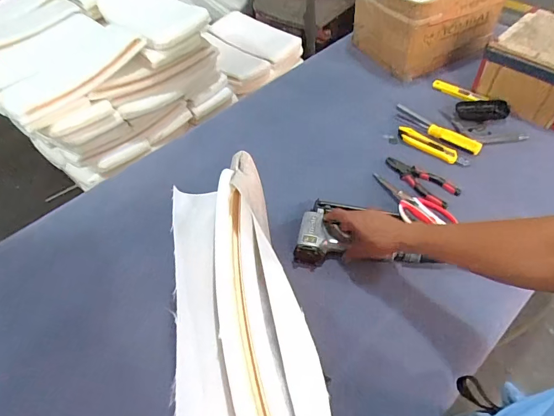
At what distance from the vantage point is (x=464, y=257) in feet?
1.591

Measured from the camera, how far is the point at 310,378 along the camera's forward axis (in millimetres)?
355

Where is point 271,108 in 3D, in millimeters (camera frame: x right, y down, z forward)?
(-13, -233, 895)

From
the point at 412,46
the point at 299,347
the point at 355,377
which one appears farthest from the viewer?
the point at 412,46

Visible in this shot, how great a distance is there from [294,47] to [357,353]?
1567mm

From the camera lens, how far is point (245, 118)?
89.3 centimetres

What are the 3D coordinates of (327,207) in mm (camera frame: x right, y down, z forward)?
(97, -2, 731)

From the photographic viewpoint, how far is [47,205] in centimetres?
188.4

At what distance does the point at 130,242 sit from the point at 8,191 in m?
1.448

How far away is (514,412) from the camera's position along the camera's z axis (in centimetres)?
36.1

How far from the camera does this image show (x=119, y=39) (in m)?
1.400

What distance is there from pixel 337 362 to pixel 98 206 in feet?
1.836

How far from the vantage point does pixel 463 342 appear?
0.599 metres

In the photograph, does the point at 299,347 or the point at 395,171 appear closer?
the point at 299,347

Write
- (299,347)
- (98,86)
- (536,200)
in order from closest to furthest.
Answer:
(299,347)
(536,200)
(98,86)

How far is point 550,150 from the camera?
2.654 ft

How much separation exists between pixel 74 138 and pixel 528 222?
126.9 centimetres

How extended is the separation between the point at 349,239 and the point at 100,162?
1022mm

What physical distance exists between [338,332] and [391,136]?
0.472 meters

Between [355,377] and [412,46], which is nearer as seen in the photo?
[355,377]

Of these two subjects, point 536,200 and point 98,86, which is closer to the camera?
point 536,200

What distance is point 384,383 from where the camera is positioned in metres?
0.568

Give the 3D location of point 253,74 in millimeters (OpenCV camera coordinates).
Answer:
(-116, -649, 1863)
